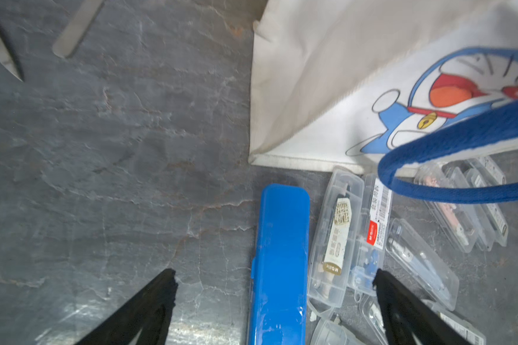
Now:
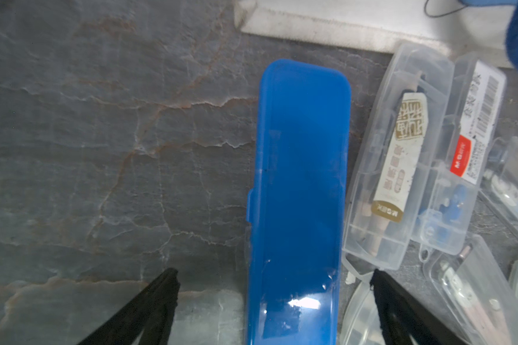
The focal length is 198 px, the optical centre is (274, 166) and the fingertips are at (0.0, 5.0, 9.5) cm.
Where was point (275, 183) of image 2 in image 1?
[269, 253]
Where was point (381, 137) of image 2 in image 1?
[327, 223]
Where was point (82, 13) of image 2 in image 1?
[168, 158]
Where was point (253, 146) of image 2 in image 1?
[254, 229]
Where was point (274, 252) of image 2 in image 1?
[268, 296]
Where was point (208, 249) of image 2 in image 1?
[224, 298]
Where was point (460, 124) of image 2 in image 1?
[370, 214]
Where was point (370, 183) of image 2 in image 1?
[322, 251]
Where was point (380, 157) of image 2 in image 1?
[326, 235]
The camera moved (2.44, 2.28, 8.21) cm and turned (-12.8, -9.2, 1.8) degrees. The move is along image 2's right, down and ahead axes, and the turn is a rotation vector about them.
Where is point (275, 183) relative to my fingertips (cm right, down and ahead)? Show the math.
Same point in image 1: (269, 253)
Lens distortion: small
Corrected for the turn = (269, 253) rotated by (12.8, 9.2, -1.8) degrees = (302, 204)
Shift in x = 302 - 275 = 27 px
Pixels from centre = 302 - 274 = 28 px
Depth = (focal length * move right - pixels from centre * move ahead) / shift = (198 * 2.44 - 28 * 8.21) / 27 = (483.12 - 229.88) / 27 = 253.24 / 27 = 9.4 cm
Right of the camera = (x - centre x) * depth / focal length = (275 - 274) * 9.4 / 198 = 0.0 cm
Down from the camera = (y - centre y) * depth / focal length = (183 - 166) * 9.4 / 198 = 0.8 cm
Offset = (right, down, depth) - fingertips = (0.0, 0.8, 9.4) - (0.0, 5.0, 9.5) = (0.0, -4.2, -0.1) cm
Between the fingers? no
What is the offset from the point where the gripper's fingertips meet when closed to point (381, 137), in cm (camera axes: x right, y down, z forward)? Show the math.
Same point in image 1: (327, 223)
Lens distortion: small, but non-square pixels can throw off triangulation
Depth by eye: about 11.4 cm
Right of the camera = (x - centre x) * depth / focal length = (381 - 274) * 11.4 / 198 = 6.2 cm
Down from the camera = (y - centre y) * depth / focal length = (137 - 166) * 11.4 / 198 = -1.7 cm
Offset = (right, down, depth) - fingertips = (6.2, -1.7, 11.4) - (0.0, 5.0, 9.5) = (6.2, -6.7, 1.9) cm
Between the fingers? no
